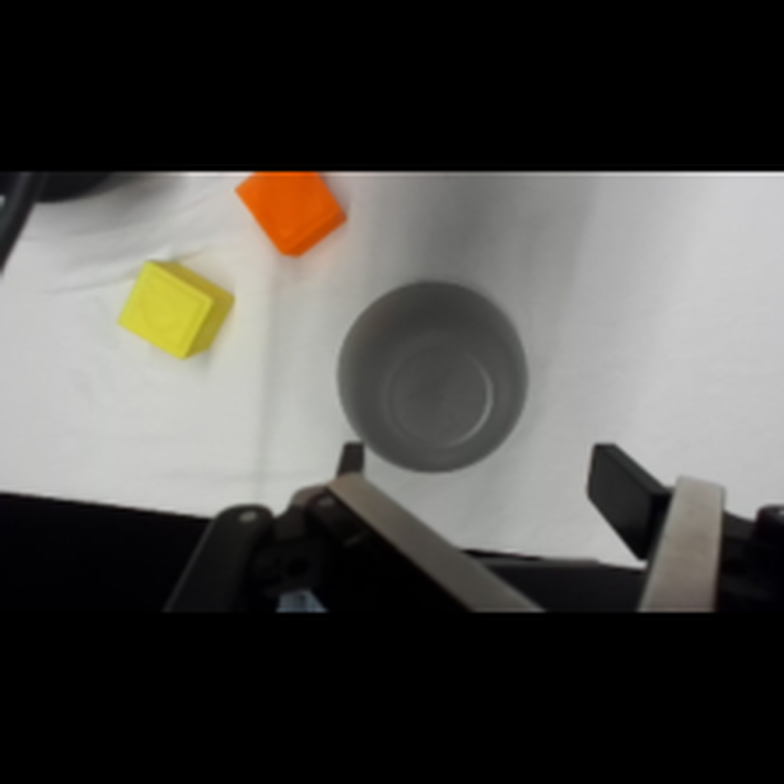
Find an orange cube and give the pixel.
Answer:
(292, 211)
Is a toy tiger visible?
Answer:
No
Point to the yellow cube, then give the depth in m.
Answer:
(173, 309), 0.321 m
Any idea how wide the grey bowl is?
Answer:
The grey bowl measures 0.159 m across.
